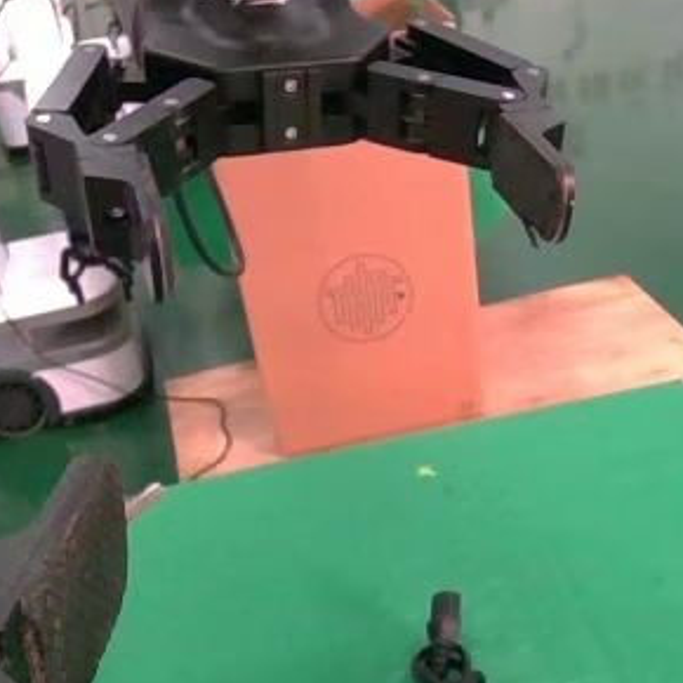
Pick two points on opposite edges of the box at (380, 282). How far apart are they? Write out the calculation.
Actual span ≈ 37.6 cm
Edges: (245, 310), (474, 264)
Span in pixels = √((474 − 245)² + (310 − 264)²) = 234 px
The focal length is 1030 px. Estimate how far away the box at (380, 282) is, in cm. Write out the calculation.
Distance from the camera = focal length × actual span / span in pixels = 1030 × 37.6 / 234 = 165.5 cm
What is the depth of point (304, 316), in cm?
167.2
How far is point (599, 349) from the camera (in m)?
1.96
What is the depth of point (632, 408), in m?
0.89
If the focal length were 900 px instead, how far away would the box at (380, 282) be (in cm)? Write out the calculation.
Distance from the camera = focal length × actual span / span in pixels = 900 × 37.6 / 234 = 144.6 cm
